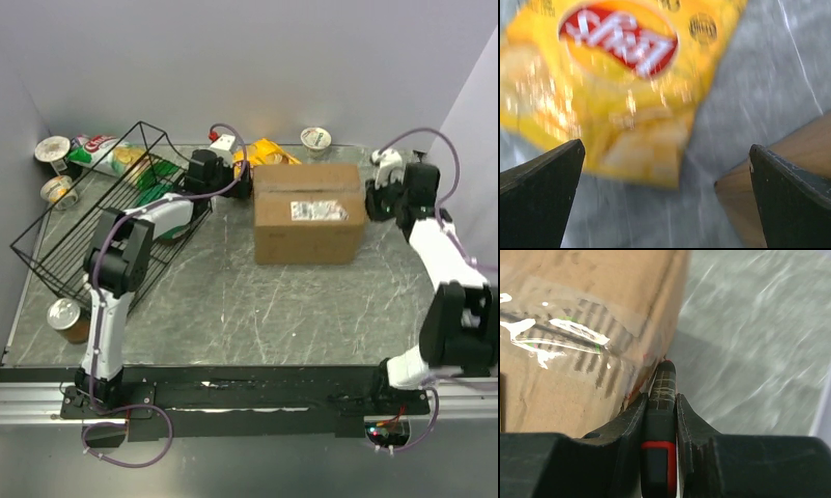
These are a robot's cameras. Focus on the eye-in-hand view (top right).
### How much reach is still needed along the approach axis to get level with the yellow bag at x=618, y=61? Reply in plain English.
8.9 cm along the approach axis.

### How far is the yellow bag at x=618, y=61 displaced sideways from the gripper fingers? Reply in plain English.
Should be 3.9 cm to the left.

